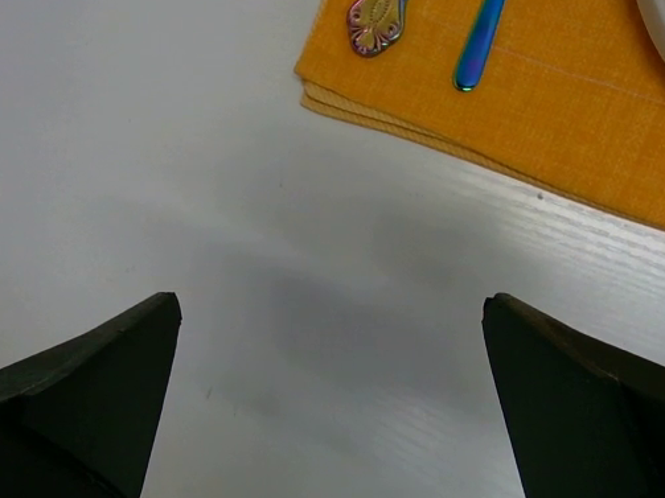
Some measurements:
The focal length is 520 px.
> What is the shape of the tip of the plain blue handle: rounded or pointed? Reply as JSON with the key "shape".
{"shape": "rounded"}
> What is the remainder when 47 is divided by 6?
The remainder is 5.
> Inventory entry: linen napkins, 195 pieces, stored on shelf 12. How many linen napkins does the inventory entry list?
The entry lists 195 linen napkins.
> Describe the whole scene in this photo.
A pale, slightly shiny tabletop fills most of the view, with two dark gripper jaws reaching in from the lower left and lower right. At the upper right lies a folded orange cloth holding two shiny, iridescent handles, one ornate and one plain blue. Part of a pale, curved object shows at the right edge.
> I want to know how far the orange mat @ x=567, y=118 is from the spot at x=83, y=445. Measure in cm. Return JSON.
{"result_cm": 20.4}
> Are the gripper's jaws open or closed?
The gripper is open, with a wide gap between its two dark jaws.
